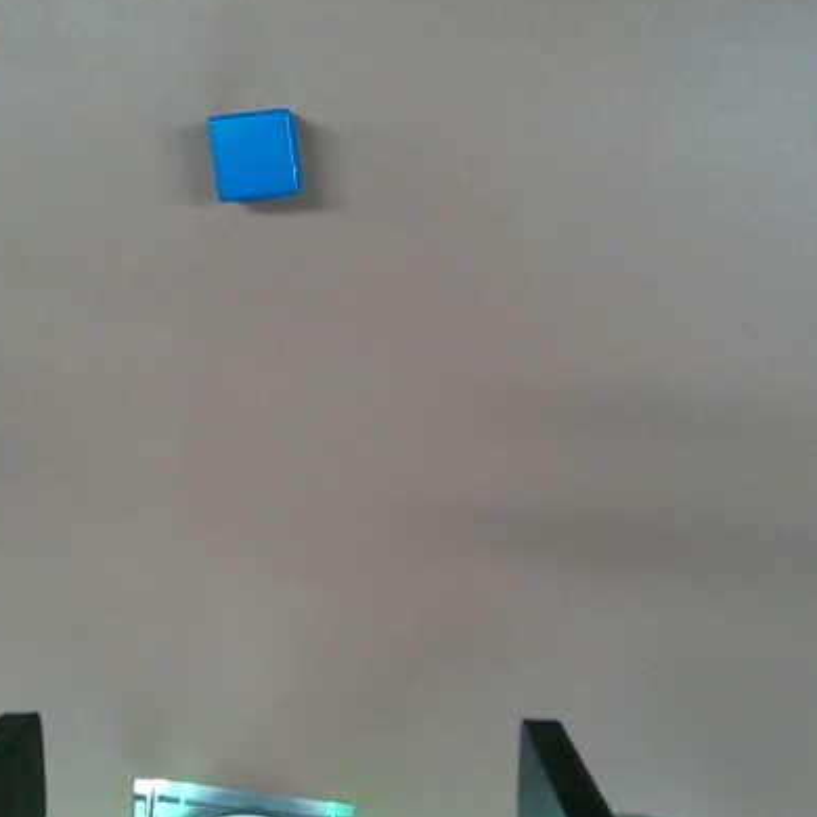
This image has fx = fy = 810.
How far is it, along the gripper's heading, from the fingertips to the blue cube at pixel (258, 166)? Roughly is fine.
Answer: Approx. 14 in.
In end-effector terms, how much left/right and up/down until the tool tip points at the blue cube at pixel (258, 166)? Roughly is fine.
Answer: 1 in left, 7 in up.
